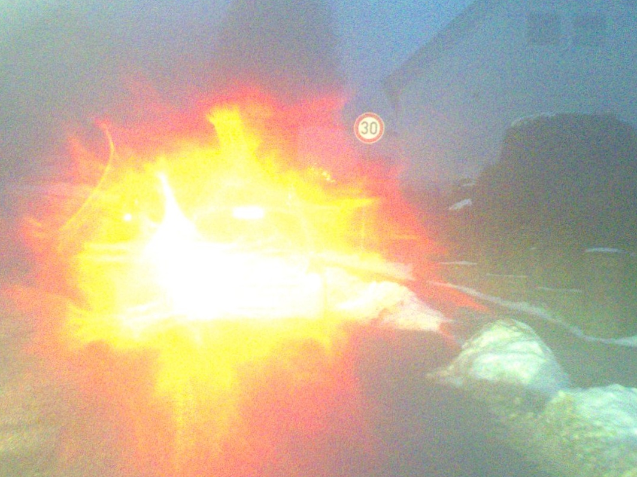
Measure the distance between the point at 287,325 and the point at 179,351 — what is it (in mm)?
1097

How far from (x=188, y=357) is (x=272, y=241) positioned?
1383mm

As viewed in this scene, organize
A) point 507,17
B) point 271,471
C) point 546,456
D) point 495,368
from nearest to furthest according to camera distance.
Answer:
1. point 271,471
2. point 546,456
3. point 495,368
4. point 507,17

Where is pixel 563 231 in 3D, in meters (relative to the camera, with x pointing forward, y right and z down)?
(24.77, 2.97, -0.08)

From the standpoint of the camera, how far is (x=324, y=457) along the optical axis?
40.6ft

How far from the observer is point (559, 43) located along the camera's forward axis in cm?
5597

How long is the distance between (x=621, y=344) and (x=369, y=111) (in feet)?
58.1

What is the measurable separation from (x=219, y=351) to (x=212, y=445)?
7.10m

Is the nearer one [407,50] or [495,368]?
[495,368]

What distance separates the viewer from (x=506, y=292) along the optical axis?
28768mm

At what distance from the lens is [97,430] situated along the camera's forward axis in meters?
13.3

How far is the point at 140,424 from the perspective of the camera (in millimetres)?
13952

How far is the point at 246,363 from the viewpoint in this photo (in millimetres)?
19865

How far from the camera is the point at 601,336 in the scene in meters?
22.6

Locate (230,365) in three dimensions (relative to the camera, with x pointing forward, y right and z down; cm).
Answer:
(2000, -85, 123)

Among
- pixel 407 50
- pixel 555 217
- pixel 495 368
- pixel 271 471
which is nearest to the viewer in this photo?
pixel 271 471

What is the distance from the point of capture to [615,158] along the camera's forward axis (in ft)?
86.5

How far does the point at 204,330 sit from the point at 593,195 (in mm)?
5955

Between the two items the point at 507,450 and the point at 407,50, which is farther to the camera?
the point at 407,50

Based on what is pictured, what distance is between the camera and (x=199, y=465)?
11.7 meters

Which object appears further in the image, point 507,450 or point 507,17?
point 507,17

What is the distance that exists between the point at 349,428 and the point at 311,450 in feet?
4.17

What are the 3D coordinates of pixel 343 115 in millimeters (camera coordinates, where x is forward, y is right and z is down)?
(39705, 486, -2371)
